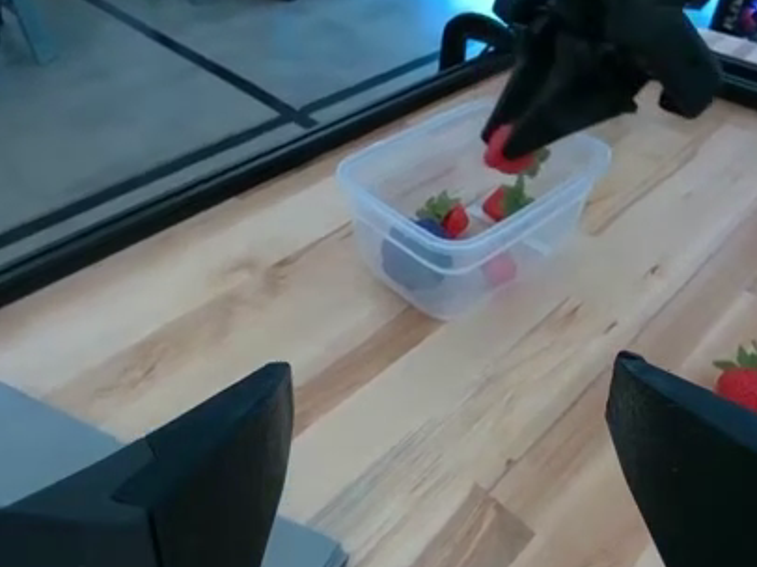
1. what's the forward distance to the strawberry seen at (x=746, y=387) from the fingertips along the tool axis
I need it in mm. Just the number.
211
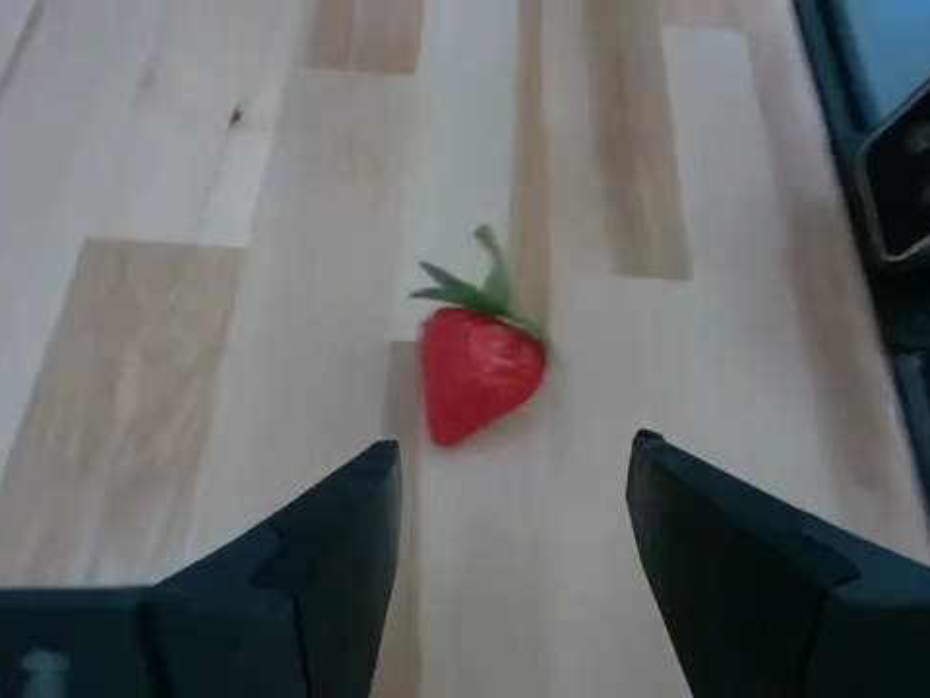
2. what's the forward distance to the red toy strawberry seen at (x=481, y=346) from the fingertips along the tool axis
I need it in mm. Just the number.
39
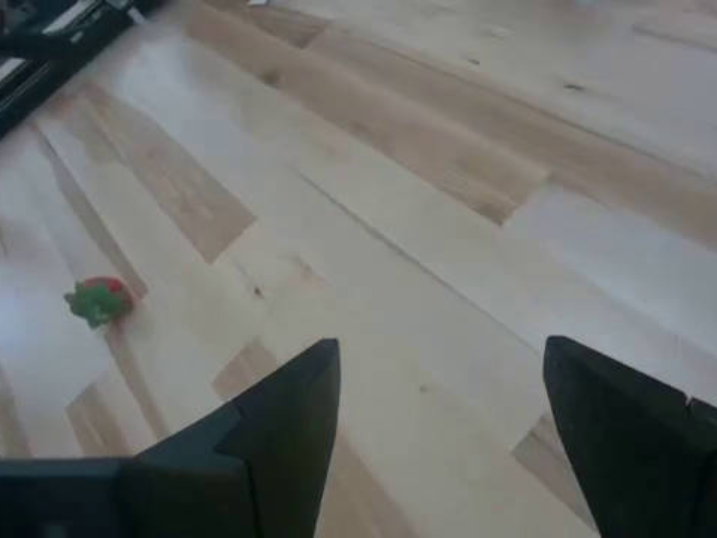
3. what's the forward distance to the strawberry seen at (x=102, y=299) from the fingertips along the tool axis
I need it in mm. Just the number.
199
